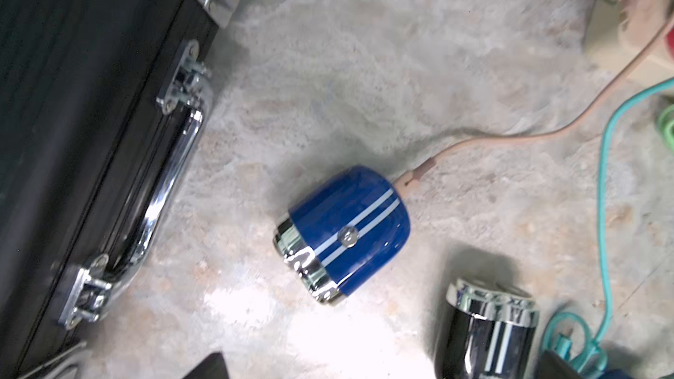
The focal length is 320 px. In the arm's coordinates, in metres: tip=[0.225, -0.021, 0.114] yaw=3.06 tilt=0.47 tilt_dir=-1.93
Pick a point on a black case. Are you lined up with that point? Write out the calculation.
Black case: at (52, 85)
Spot straight below the gripper: (360, 275)
Offset right in the image ≈ -0.122 m
Offset up in the image ≈ 0.083 m
Image right, in the arm's axes = (cos(yaw), sin(yaw)) = (cos(3.06), sin(3.06)) = (-0.997, 0.082)
Image up, in the arm's axes = (-sin(yaw), cos(yaw)) = (-0.082, -0.997)
Move = offset right * image right + offset up * image up = -0.122 * (-0.997, 0.082) + 0.083 * (-0.082, -0.997) = (0.115, -0.093) m
Target = tip + move = (0.225, -0.021) + (0.115, -0.093) = (0.340, -0.114) m
Distance to move = sqrt(0.115^2 + (-0.093)^2) = 0.148 m
Lined up (within 0.02 m)? 0.148 >= 0.02, so no
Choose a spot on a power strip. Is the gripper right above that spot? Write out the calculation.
Power strip: at (611, 23)
Spot straight below the gripper: (360, 275)
Offset right in the image ≈ 0.159 m
Offset up in the image ≈ 0.139 m
Image right, in the arm's axes = (cos(yaw), sin(yaw)) = (cos(3.06), sin(3.06)) = (-0.997, 0.082)
Image up, in the arm's axes = (-sin(yaw), cos(yaw)) = (-0.082, -0.997)
Move = offset right * image right + offset up * image up = 0.159 * (-0.997, 0.082) + 0.139 * (-0.082, -0.997) = (-0.170, -0.126) m
Target = tip + move = (0.225, -0.021) + (-0.170, -0.126) = (0.055, -0.147) m
Distance to move = sqrt((-0.170)^2 + (-0.126)^2) = 0.212 m
Lined up (within 0.02 m)? 0.212 >= 0.02, so no
